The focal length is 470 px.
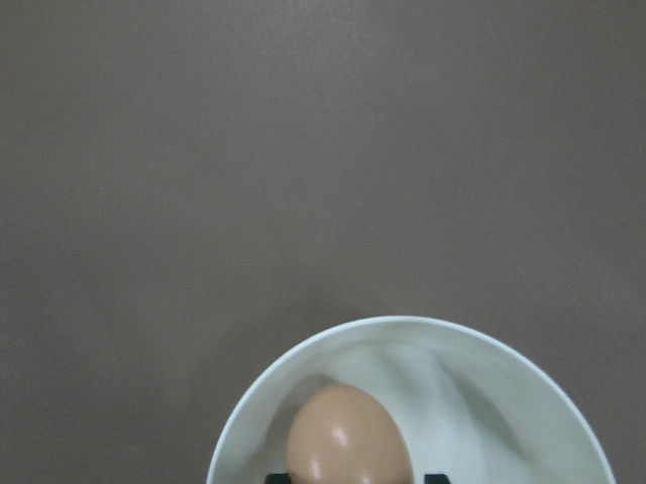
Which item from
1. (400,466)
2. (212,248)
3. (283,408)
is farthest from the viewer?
(212,248)

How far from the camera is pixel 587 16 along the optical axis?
0.195 metres

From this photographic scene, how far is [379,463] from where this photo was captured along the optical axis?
14.3 centimetres

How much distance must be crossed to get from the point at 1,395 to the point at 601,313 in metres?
0.245

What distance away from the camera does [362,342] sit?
16.9 cm

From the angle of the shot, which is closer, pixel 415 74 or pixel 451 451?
pixel 451 451

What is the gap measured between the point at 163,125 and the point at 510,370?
0.168 metres

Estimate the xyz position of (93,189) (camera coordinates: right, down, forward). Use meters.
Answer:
(-0.100, -0.024, 0.204)

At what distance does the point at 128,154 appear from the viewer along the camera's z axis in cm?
20.5

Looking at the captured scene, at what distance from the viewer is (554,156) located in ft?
0.620

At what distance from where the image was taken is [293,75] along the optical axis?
0.203 metres

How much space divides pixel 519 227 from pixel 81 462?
201 millimetres

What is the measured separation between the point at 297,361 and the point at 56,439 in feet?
0.384

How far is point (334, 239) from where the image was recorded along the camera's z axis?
0.193 m

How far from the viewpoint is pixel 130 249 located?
19.9 centimetres

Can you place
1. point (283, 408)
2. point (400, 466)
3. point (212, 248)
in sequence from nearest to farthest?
1. point (400, 466)
2. point (283, 408)
3. point (212, 248)

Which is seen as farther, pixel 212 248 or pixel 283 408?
pixel 212 248

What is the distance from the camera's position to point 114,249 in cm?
20.0

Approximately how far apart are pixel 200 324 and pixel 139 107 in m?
0.099

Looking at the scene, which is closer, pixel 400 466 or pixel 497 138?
pixel 400 466

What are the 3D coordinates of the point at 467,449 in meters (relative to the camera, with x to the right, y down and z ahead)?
(0.054, 0.077, 0.176)

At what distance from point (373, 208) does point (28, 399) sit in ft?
0.539

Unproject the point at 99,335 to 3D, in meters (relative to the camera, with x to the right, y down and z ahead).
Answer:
(-0.093, 0.038, 0.196)
